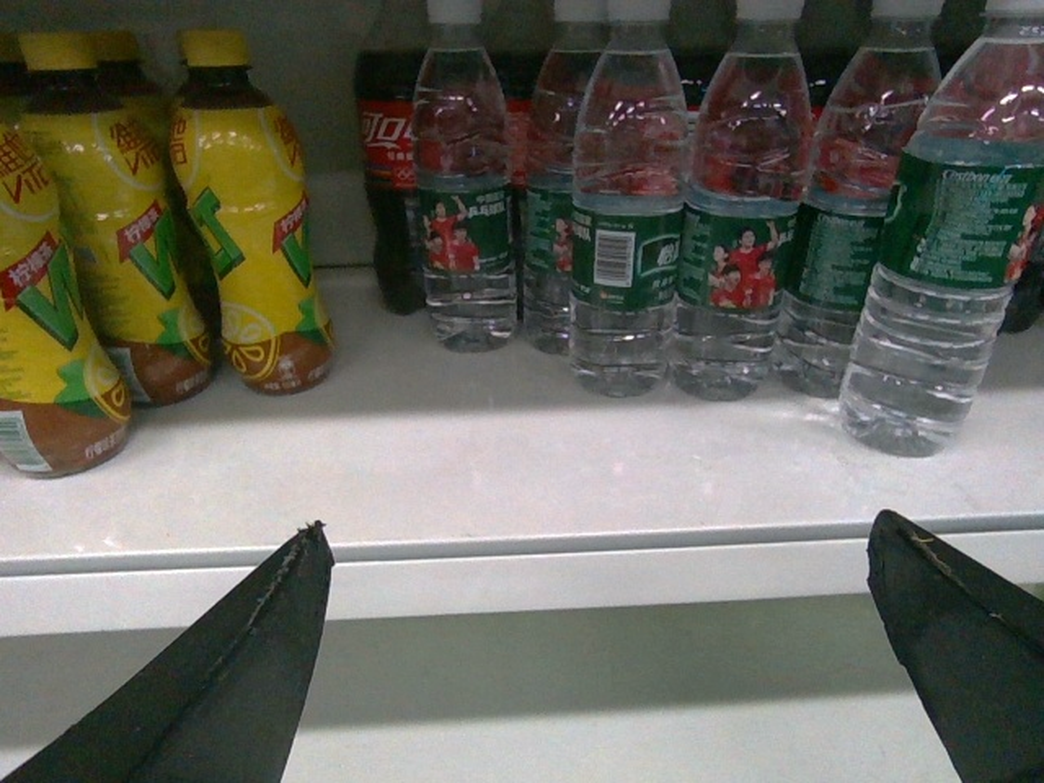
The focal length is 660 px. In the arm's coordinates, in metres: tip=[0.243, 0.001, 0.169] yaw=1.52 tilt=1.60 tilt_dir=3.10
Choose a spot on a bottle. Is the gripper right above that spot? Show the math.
Bottle: pixel (752, 139)
Where the gripper would land: below the picture
Gap right in the picture ≈ 0.100 m
Gap up in the picture ≈ 0.276 m
Picture right, in the arm's axes = (cos(yaw), sin(yaw)) = (cos(1.52), sin(1.52)) = (0.051, 0.999)
Picture up, in the arm's axes = (-sin(yaw), cos(yaw)) = (-0.999, 0.051)
Move = gap right · picture right + gap up · picture up = 0.100 · (0.051, 0.999) + 0.276 · (-0.999, 0.051) = (-0.271, 0.114) m
New position = tip + move = (0.243, 0.001) + (-0.271, 0.114) = (-0.028, 0.115) m
Distance to move = √((-0.271)² + 0.114²) = 0.294 m
Lined up (within 0.02 m)? 0.294 ≥ 0.02, so no
